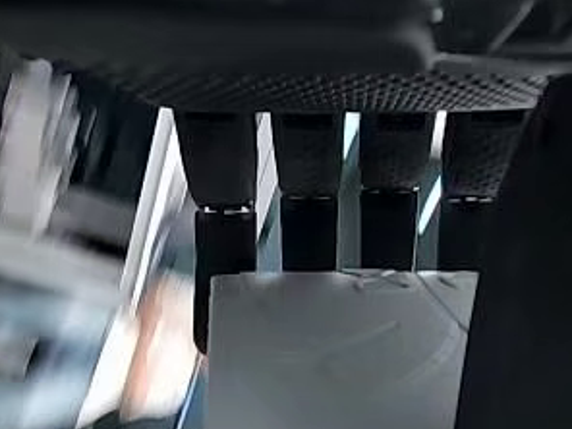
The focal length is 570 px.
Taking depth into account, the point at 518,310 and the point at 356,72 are 31 mm apart.
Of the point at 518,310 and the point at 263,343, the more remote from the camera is the point at 263,343.
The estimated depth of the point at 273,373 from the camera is 90 mm.
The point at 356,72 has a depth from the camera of 65 mm.
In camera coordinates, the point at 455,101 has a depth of 77 mm.
